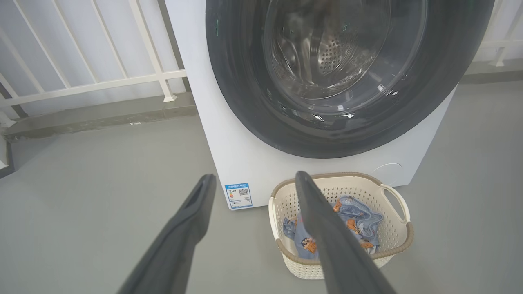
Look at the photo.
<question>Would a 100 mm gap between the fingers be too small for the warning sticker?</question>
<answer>No</answer>
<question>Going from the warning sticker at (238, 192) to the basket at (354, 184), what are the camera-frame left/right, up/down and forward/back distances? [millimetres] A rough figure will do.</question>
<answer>310 mm right, 26 mm up and 19 mm back</answer>
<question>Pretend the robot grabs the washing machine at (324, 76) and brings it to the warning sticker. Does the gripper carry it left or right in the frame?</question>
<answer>Left</answer>
